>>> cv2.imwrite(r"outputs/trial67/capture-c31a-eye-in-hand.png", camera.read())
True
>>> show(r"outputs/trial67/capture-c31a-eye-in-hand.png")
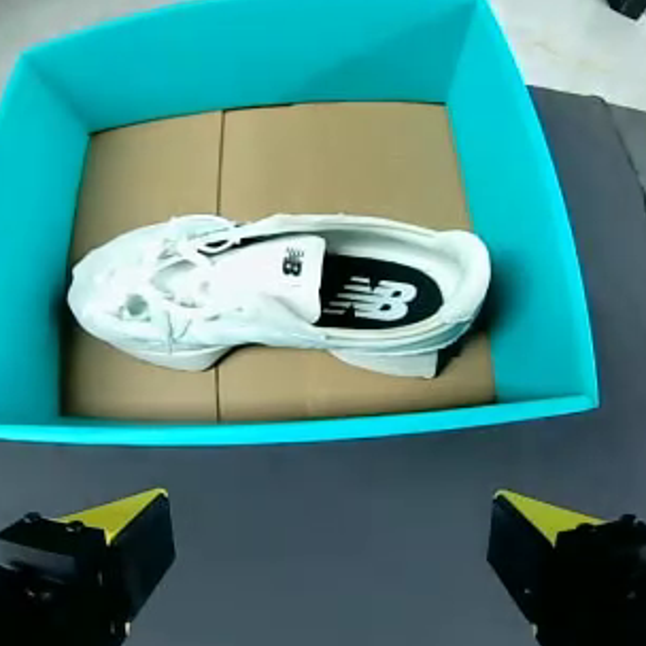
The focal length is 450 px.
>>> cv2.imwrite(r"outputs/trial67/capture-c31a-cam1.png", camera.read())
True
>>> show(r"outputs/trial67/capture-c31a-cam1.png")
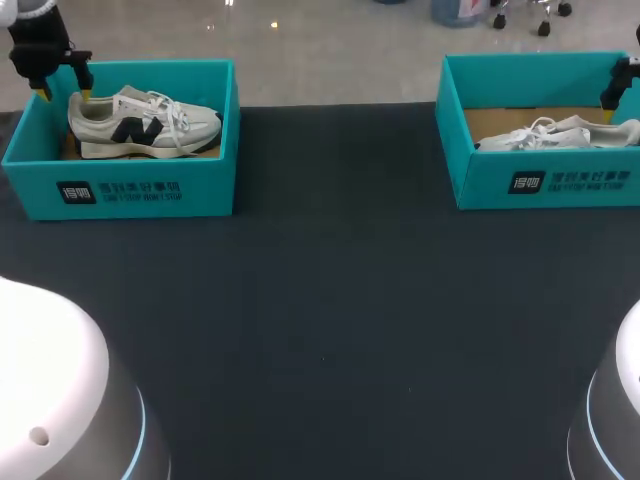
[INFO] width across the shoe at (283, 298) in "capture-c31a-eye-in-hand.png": 7 cm.
